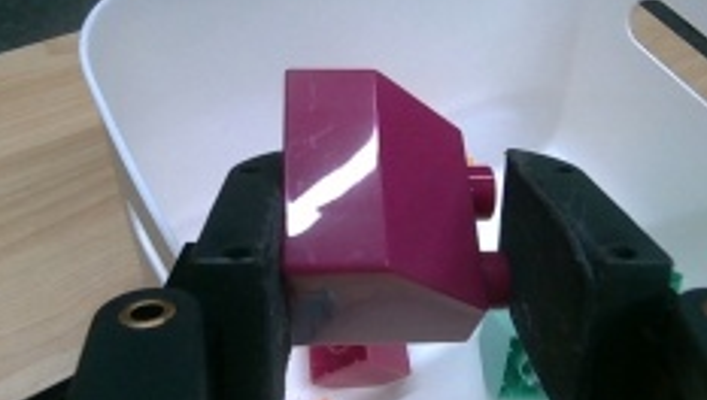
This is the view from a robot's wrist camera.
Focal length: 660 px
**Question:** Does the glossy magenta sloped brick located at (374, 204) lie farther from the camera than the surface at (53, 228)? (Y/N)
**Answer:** N

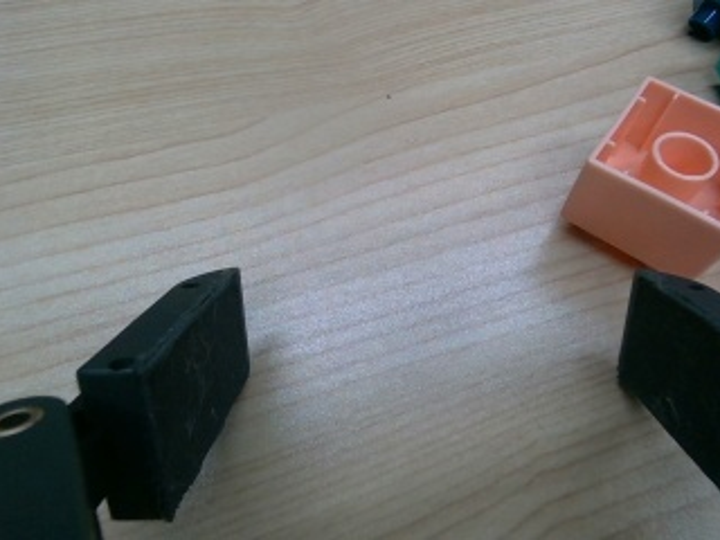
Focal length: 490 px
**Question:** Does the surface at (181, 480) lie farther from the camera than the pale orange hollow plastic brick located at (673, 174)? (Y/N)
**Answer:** N

